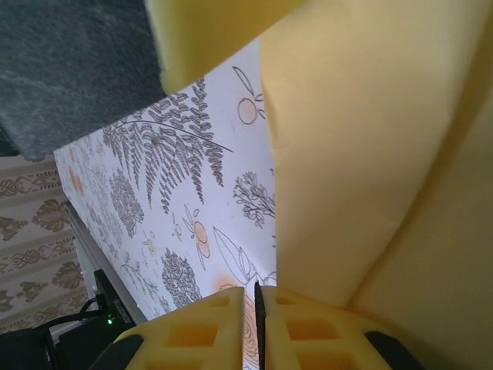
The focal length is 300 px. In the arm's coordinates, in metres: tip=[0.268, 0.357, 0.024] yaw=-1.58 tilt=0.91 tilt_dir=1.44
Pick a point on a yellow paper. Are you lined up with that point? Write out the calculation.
Yellow paper: at (363, 77)
Where the gripper would land, going straight down: (279, 284)
Offset right in the image ≈ 0.025 m
Offset up in the image ≈ 0.065 m
Image right, in the arm's axes = (cos(yaw), sin(yaw)) = (cos(-1.58), sin(-1.58)) = (-0.009, -1.000)
Image up, in the arm's axes = (-sin(yaw), cos(yaw)) = (1.000, -0.009)
Move = offset right · image right + offset up · image up = 0.025 · (-0.009, -1.000) + 0.065 · (1.000, -0.009) = (0.065, -0.026) m
New position = tip + move = (0.268, 0.357) + (0.065, -0.026) = (0.333, 0.331) m
Distance to move = √(0.065² + (-0.026)²) = 0.070 m
Lined up (within 0.02 m)? 0.070 ≥ 0.02, so no
